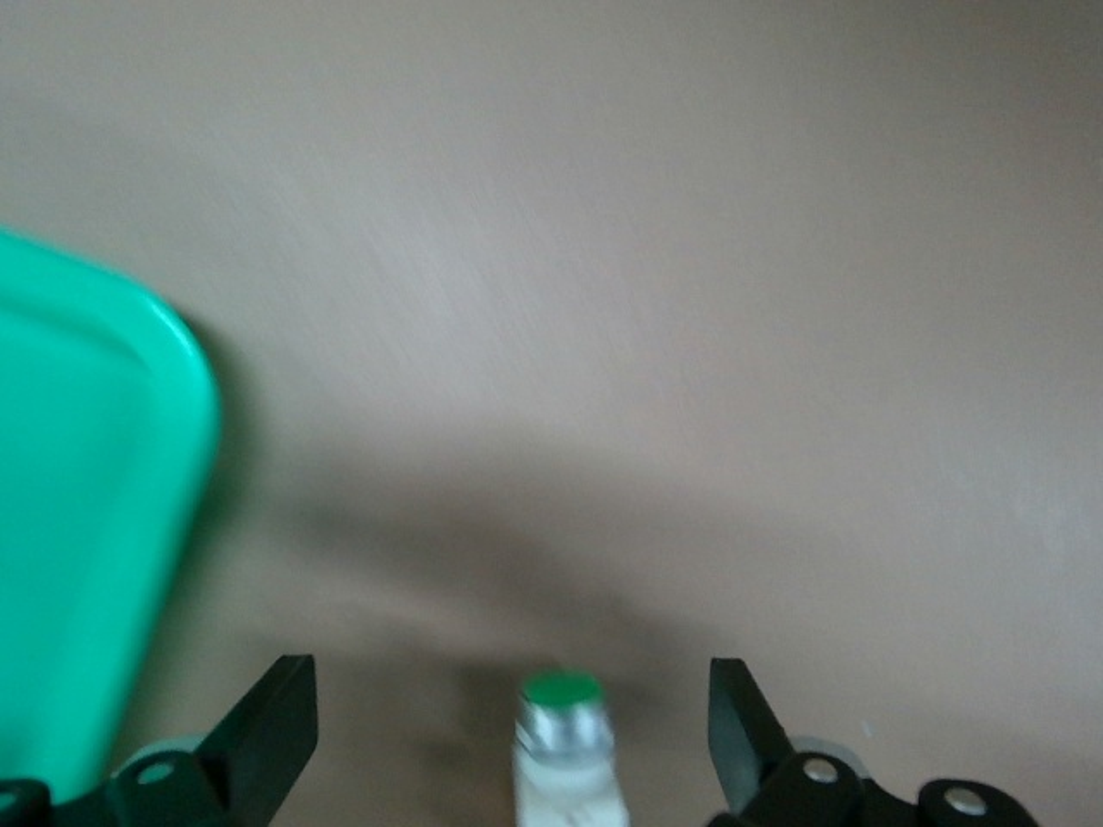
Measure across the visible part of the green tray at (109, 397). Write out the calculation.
Physical size ≈ 13.7 cm
Edges: (109, 273), (109, 748)
Size in the image = 748 - 273 = 475 px
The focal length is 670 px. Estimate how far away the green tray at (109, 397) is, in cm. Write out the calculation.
Depth = focal length * physical size / size in the image = 670 * 13.7 / 475 = 19.3 cm
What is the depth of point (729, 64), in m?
0.215
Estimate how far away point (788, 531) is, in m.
0.231
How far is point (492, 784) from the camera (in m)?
0.226
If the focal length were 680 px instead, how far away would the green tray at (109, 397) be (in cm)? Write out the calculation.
Depth = focal length * physical size / size in the image = 680 * 13.7 / 475 = 19.6 cm
